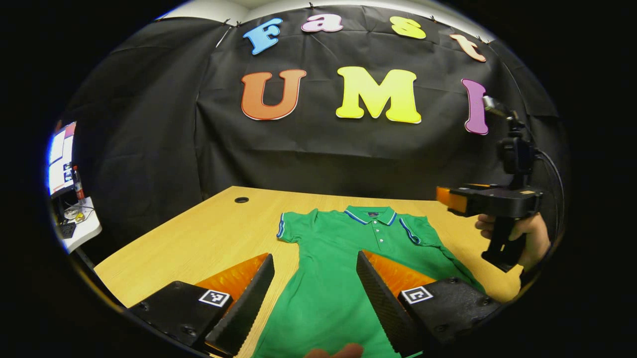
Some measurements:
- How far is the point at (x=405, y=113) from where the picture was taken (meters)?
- about 0.470 metres
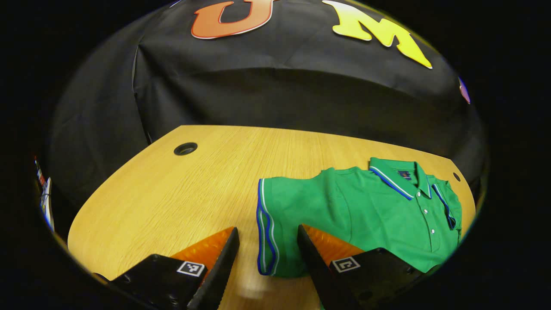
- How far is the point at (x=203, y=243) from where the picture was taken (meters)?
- about 0.087 metres
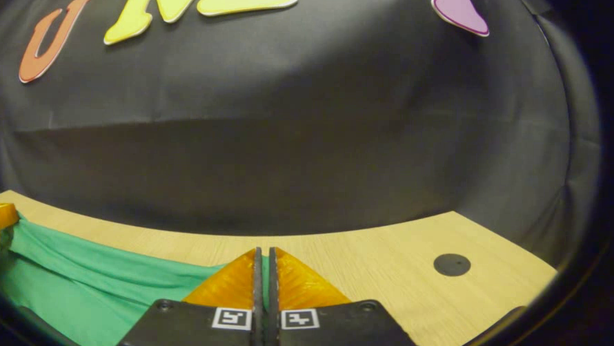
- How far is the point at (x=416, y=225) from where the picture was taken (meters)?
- about 0.328 metres
